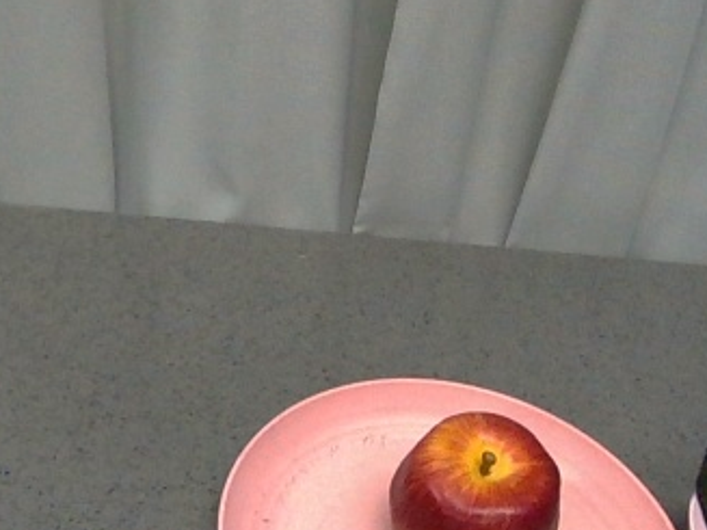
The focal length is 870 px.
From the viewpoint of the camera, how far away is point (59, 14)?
0.641 meters

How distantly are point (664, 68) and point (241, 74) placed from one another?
0.311 meters

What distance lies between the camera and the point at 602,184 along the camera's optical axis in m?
0.712

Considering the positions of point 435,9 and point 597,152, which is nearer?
point 435,9

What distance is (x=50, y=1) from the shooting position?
0.635m

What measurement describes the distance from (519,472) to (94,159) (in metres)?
0.461

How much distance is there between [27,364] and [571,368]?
1.201 feet

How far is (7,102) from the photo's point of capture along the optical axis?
0.679 meters

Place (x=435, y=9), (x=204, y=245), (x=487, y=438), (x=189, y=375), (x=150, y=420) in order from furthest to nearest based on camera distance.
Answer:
(x=204, y=245) > (x=435, y=9) > (x=189, y=375) > (x=150, y=420) > (x=487, y=438)

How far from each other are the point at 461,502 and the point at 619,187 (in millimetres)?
399

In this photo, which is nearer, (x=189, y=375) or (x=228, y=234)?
(x=189, y=375)

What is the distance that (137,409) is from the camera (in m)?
0.515

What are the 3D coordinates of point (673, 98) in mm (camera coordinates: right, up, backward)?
(234, 123, -674)

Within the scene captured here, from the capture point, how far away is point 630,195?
717 millimetres

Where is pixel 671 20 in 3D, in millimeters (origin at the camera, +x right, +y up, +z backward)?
(220, 170, -639)

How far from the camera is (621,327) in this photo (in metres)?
0.659

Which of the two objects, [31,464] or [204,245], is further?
[204,245]

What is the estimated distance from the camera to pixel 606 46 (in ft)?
2.127

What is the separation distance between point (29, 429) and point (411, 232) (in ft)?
1.214

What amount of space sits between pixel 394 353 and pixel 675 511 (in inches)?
7.72

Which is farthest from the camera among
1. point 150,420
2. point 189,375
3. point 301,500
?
point 189,375

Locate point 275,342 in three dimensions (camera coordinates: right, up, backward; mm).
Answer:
(-54, -54, -591)

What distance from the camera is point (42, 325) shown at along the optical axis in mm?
578
